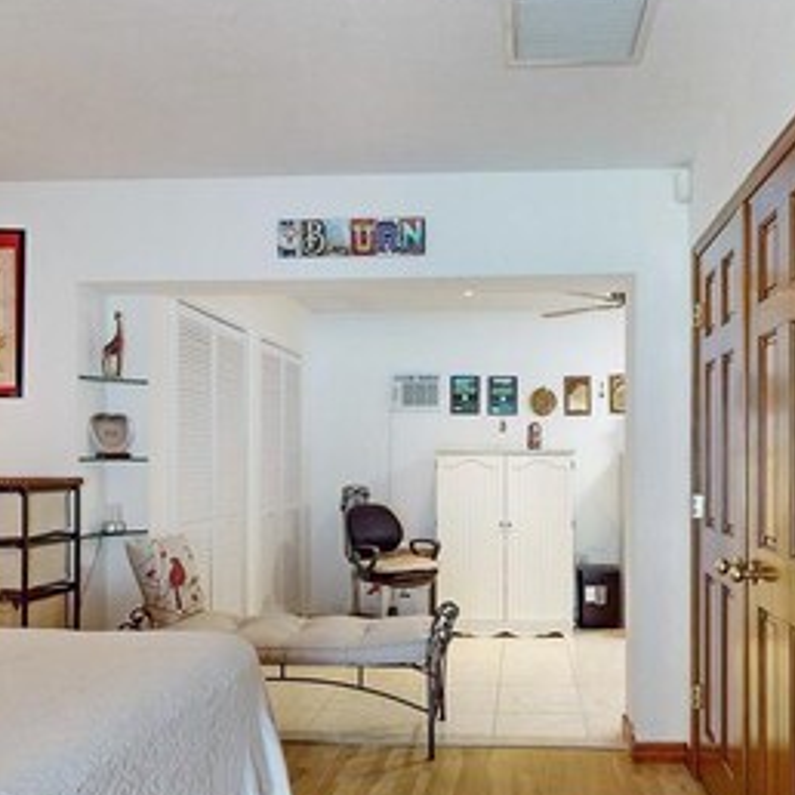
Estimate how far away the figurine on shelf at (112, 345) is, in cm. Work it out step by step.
Edge pixels: (115, 310), (112, 379)
Physical span ≈ 32.4 cm
Apparent span = √((115 − 112)² + (379 − 310)²) = 69 px
Focal length ≈ 790 px
Distance from the camera = focal length × physical span ÷ apparent span = 790 × 32.4 ÷ 69 = 371.0 cm
